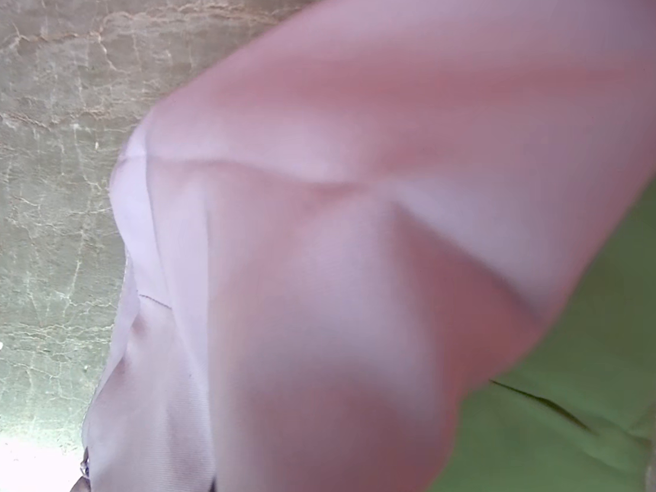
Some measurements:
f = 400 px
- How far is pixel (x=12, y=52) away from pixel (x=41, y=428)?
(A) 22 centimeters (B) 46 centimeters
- (A) 22 centimeters
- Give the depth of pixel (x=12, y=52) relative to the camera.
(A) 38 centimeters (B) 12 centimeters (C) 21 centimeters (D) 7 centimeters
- (C) 21 centimeters
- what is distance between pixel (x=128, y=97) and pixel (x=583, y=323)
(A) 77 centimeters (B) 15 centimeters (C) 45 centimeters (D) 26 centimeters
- (D) 26 centimeters
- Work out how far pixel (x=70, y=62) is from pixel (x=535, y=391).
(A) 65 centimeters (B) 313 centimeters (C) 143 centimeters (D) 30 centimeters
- (D) 30 centimeters
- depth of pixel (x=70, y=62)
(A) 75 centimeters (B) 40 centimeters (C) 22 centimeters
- (C) 22 centimeters
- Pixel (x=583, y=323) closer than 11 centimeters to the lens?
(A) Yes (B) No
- (B) No
